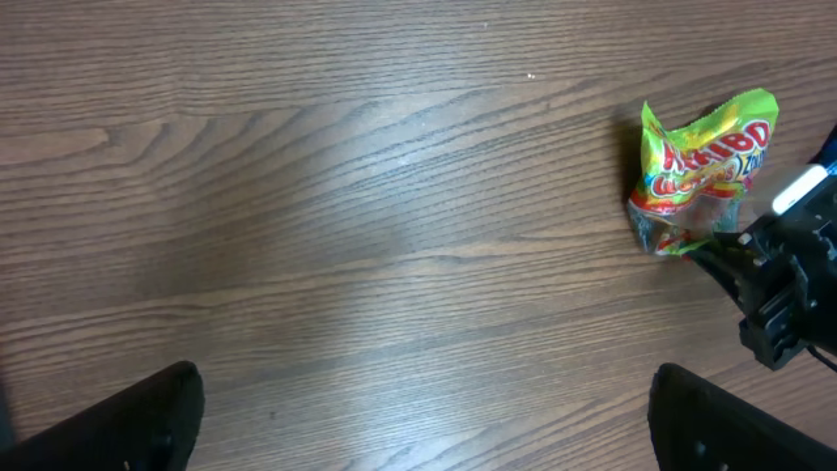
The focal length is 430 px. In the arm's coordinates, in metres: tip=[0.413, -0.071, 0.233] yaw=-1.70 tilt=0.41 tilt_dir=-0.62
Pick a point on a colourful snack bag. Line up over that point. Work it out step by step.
Colourful snack bag: at (701, 157)
Going straight down, the gripper lands at: (357, 249)
Gap right in the image ≈ 0.289 m
Gap up in the image ≈ 0.077 m
Image right, in the arm's axes = (cos(yaw), sin(yaw)) = (cos(-1.70), sin(-1.70)) = (-0.129, -0.992)
Image up, in the arm's axes = (-sin(yaw), cos(yaw)) = (0.992, -0.129)
Move = gap right × image right + gap up × image up = 0.289 × (-0.129, -0.992) + 0.077 × (0.992, -0.129) = (0.039, -0.297) m
Target = tip + move = (0.413, -0.071) + (0.039, -0.297) = (0.452, -0.368) m
Length of the move = √(0.039² + (-0.297)²) = 0.300 m
Lined up already (within 0.02 m)? 0.300 ≥ 0.02, so no
